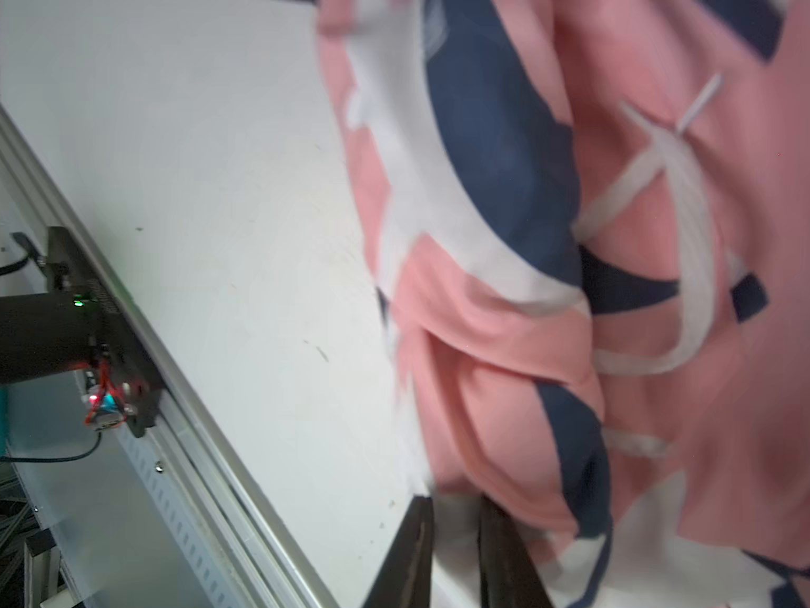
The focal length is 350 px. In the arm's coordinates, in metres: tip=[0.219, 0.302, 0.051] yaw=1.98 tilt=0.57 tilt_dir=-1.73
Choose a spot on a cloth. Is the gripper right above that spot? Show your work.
Cloth: at (662, 270)
Where the gripper would land: (448, 516)
Error right in the picture ~ 0.046 m
Error up in the picture ~ 0.061 m
Picture right, in the arm's axes = (cos(yaw), sin(yaw)) = (cos(1.98), sin(1.98)) = (-0.398, 0.917)
Picture up, in the arm's axes = (-sin(yaw), cos(yaw)) = (-0.917, -0.398)
Move = error right * picture right + error up * picture up = 0.046 * (-0.398, 0.917) + 0.061 * (-0.917, -0.398) = (-0.074, 0.018) m
Goal = tip + move = (0.219, 0.302) + (-0.074, 0.018) = (0.145, 0.320) m
Length of the move = sqrt((-0.074)**2 + 0.018**2) = 0.076 m
Lined up (within 0.02 m)? 0.076 >= 0.02, so no
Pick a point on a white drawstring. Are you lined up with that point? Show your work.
White drawstring: at (669, 156)
Where the gripper would land: (448, 516)
Error right in the picture ~ 0.044 m
Error up in the picture ~ 0.087 m
Picture right, in the arm's axes = (cos(yaw), sin(yaw)) = (cos(1.98), sin(1.98)) = (-0.398, 0.917)
Picture up, in the arm's axes = (-sin(yaw), cos(yaw)) = (-0.917, -0.398)
Move = error right * picture right + error up * picture up = 0.044 * (-0.398, 0.917) + 0.087 * (-0.917, -0.398) = (-0.097, 0.006) m
Goal = tip + move = (0.219, 0.302) + (-0.097, 0.006) = (0.122, 0.308) m
Length of the move = sqrt((-0.097)**2 + 0.006**2) = 0.097 m
Lined up (within 0.02 m)? 0.097 >= 0.02, so no
